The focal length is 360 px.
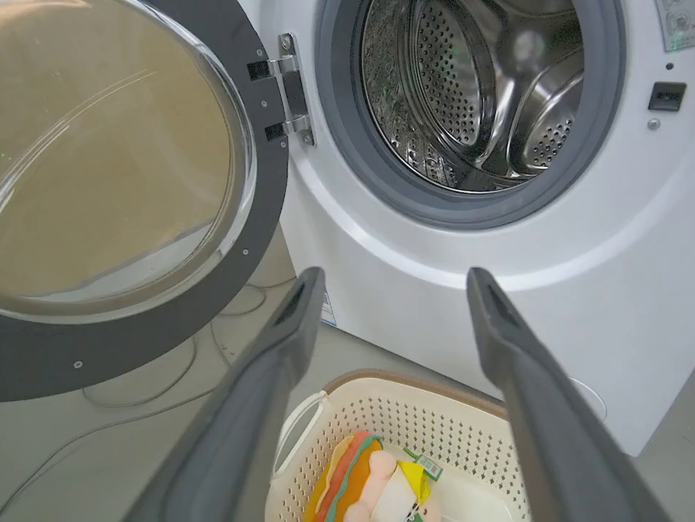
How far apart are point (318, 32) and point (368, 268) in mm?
321

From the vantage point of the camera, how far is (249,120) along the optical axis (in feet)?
1.499

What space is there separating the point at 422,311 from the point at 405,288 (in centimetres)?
4.6

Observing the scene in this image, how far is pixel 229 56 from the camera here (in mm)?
420

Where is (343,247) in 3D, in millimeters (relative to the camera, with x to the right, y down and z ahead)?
(-5, -22, 575)

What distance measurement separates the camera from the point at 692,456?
0.438 metres

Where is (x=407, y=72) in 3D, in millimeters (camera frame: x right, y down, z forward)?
(125, -394, 731)

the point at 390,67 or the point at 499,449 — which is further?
the point at 390,67

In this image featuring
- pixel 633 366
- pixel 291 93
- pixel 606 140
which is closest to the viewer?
pixel 606 140

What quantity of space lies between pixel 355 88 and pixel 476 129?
0.352 m

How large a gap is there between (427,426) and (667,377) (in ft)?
0.958

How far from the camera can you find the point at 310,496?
44.9cm

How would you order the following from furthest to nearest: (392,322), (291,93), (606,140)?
1. (392,322)
2. (291,93)
3. (606,140)

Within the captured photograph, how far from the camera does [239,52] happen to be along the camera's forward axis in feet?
1.397

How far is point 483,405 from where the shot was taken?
415 mm

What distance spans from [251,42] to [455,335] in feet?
1.537

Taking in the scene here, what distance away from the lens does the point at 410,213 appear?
47.6cm

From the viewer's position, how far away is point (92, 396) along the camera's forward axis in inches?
29.49

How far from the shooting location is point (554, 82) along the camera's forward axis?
1.917 ft

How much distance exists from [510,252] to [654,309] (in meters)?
0.155

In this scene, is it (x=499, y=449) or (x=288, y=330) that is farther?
(x=499, y=449)

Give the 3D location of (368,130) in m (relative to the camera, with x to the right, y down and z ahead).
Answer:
(0.032, -0.188, 0.512)

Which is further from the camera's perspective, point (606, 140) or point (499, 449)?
point (499, 449)
